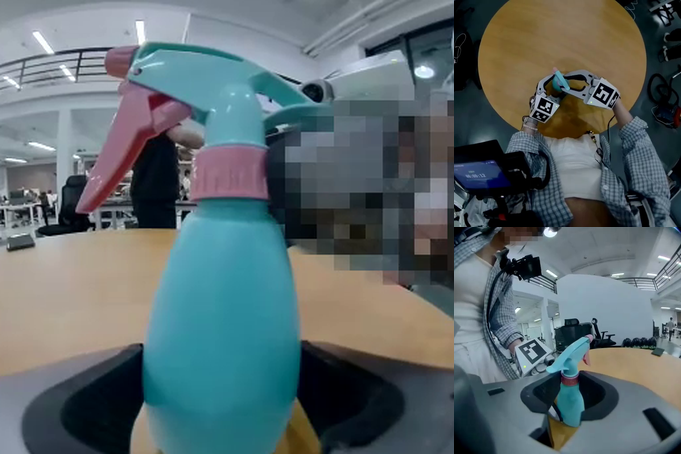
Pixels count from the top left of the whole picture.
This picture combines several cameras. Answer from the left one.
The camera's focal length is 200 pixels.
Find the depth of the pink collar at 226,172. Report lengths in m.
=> 0.065 metres
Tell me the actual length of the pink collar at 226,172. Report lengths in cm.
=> 2.5 centimetres
